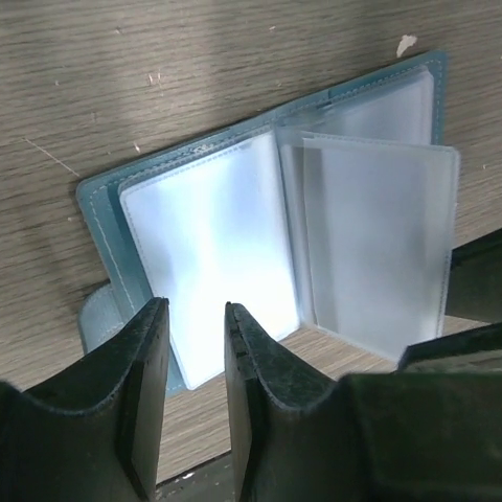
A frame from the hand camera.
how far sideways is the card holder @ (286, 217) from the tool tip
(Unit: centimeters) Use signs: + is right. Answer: 4
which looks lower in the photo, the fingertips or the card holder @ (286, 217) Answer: the fingertips
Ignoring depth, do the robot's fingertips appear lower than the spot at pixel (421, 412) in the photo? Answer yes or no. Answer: no
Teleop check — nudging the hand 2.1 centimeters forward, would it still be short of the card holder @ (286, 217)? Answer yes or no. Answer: yes
